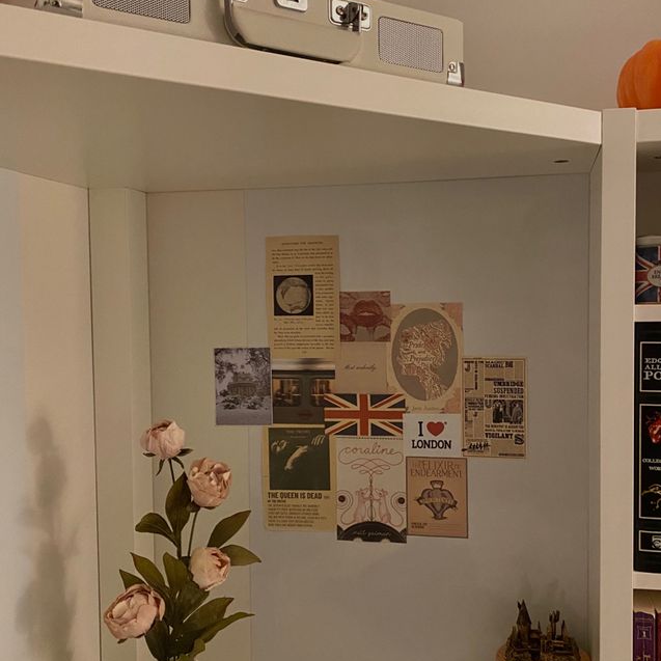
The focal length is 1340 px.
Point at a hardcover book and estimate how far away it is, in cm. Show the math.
Position in the image: (657, 447)
Edge pixels: (655, 570), (659, 323)
Apparent span = √((659 − 655)² + (570 − 323)²) = 247 px
Real span ≈ 22.8 cm
Depth = focal length × real span / apparent span = 1340 × 22.8 / 247 = 123.7 cm
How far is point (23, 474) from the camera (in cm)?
132.9
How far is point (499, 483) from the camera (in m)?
1.425
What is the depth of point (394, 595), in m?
1.456
